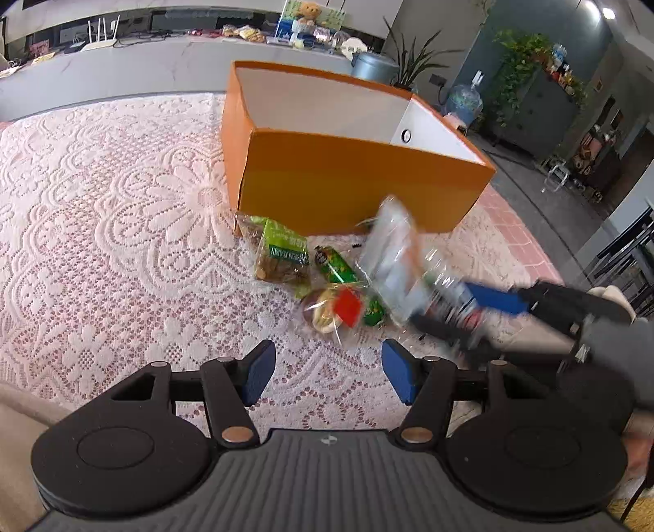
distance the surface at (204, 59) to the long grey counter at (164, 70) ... 22.2 centimetres.
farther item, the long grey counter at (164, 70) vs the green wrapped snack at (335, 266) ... The long grey counter.
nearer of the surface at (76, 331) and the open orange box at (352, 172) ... The surface at (76, 331).
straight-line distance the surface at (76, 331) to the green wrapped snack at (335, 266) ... 22.9 centimetres.
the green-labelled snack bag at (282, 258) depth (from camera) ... 23.9 centimetres.
